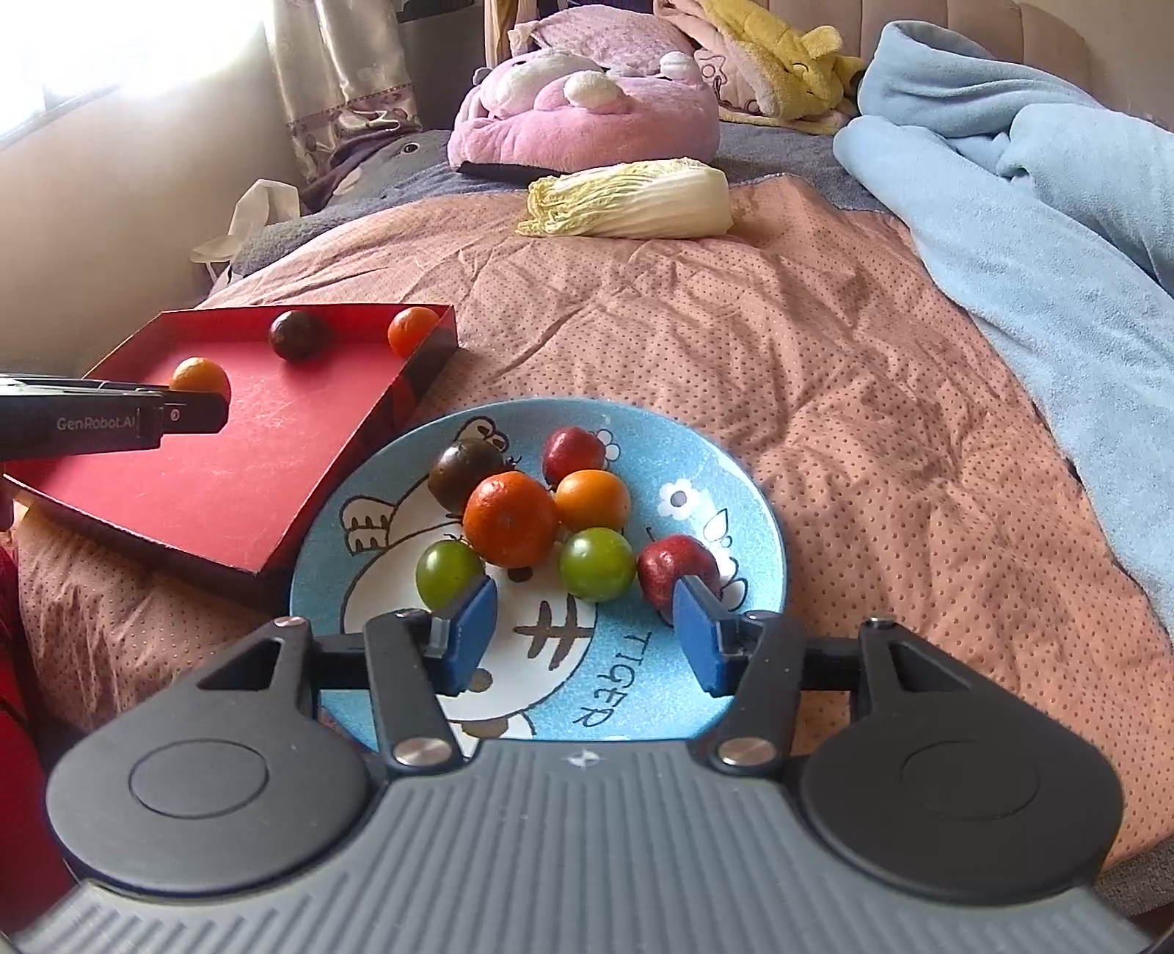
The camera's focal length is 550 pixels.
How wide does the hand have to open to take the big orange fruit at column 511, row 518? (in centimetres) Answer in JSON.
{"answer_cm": 4.0}
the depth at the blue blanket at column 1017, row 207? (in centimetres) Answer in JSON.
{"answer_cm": 29.3}
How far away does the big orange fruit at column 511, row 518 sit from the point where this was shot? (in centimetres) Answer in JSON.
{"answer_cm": 22.2}
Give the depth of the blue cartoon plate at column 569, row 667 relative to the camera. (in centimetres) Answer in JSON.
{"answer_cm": 20.1}
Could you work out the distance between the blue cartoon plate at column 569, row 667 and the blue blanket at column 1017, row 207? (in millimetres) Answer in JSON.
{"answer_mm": 449}
